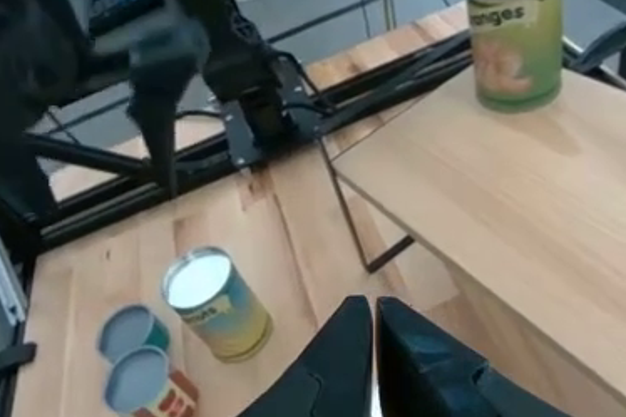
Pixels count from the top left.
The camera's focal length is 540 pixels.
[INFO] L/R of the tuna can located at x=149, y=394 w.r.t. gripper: left
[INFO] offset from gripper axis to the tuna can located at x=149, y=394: left by 160 millimeters and down by 245 millimeters
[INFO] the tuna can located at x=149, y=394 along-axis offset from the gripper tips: 286 millimeters
